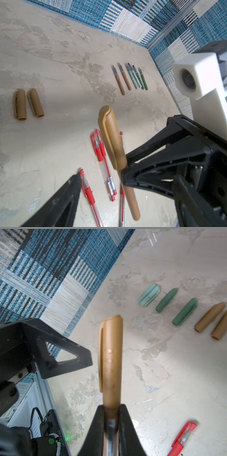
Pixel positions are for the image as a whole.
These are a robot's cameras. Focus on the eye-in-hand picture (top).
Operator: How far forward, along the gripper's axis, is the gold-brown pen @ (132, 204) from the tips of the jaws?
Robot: 0.019 meters
